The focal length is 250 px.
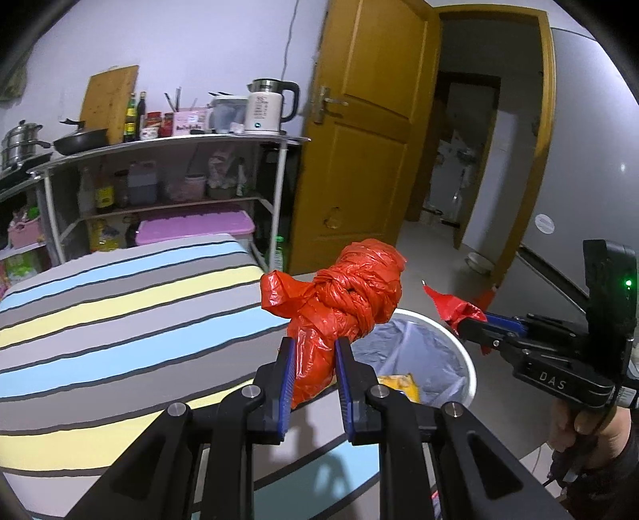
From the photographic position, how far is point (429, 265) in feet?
5.947

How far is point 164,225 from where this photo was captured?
93.3 centimetres

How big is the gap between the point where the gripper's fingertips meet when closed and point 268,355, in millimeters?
149

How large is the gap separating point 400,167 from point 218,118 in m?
1.047

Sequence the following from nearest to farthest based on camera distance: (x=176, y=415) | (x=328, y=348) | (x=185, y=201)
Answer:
(x=176, y=415)
(x=328, y=348)
(x=185, y=201)

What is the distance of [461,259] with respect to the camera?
2108mm

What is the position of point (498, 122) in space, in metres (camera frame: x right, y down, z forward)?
(1.736, -1.500, 1.494)

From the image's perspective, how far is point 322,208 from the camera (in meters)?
1.199

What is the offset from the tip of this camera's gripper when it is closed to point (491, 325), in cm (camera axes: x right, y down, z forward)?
(13.6, 0.1, 2.3)

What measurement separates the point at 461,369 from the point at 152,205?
128.6 cm

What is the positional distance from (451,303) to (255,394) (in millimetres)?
158

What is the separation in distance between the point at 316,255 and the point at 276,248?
270 millimetres

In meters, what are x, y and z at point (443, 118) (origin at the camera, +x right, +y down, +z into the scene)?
(1.551, -1.968, 2.235)

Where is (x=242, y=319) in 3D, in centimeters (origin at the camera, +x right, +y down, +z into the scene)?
(-9.4, 5.0, 30.1)

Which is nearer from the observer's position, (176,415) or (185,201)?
(176,415)

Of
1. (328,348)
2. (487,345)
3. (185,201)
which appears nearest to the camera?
(328,348)

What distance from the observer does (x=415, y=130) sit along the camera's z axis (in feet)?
3.920

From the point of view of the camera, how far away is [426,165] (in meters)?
2.513

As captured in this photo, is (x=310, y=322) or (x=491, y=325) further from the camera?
(x=491, y=325)

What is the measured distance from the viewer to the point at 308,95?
1.141 metres

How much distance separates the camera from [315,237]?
127.5 cm

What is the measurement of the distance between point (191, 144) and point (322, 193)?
748mm

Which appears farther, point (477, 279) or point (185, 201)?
point (477, 279)

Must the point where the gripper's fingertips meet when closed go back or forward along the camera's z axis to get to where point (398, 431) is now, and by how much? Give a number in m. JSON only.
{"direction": "back", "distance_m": 0.073}

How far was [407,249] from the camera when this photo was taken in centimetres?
198.0

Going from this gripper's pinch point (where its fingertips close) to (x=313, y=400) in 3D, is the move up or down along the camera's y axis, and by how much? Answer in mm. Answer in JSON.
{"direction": "down", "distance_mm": 84}

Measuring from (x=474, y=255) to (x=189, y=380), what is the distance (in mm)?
2437
